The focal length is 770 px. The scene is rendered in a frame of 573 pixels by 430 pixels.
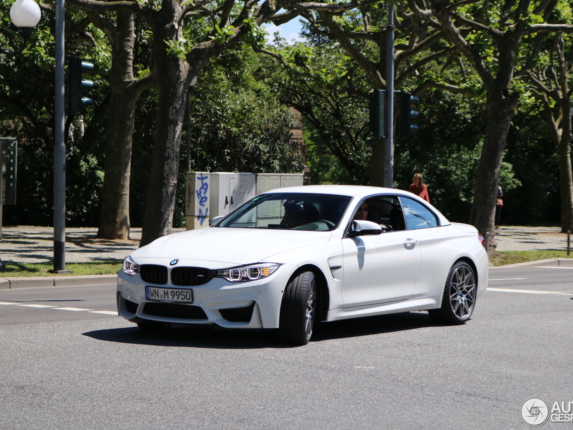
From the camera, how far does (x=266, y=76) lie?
35.3 meters

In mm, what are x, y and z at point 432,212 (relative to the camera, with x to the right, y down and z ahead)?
(1706, -24, 9010)

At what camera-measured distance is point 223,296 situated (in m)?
6.62

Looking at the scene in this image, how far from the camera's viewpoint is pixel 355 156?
116 ft

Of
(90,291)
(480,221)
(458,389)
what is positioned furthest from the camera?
(480,221)

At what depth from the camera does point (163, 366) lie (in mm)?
6088

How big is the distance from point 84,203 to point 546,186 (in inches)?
882

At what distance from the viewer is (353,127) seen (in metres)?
35.7

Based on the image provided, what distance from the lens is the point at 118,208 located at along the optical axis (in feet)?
70.1

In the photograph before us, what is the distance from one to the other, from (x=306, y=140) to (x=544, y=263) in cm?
4052

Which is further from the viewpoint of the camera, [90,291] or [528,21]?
[528,21]

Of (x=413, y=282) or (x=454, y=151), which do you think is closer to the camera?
(x=413, y=282)

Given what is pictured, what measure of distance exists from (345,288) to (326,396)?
2231mm

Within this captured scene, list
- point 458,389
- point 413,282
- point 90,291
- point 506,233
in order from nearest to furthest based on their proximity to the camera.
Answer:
point 458,389, point 413,282, point 90,291, point 506,233

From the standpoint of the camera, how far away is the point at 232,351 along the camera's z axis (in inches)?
265

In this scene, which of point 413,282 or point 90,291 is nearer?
point 413,282

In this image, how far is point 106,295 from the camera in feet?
37.1

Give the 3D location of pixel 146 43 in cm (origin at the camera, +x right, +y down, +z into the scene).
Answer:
(-504, -616, 2747)

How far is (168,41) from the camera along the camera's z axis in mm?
15177

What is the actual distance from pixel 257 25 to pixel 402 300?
9.31 meters

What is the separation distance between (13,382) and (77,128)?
80.1 feet

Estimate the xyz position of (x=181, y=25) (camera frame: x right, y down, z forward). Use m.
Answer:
(-2.92, -5.27, 21.26)

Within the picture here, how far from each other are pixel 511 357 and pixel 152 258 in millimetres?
3344
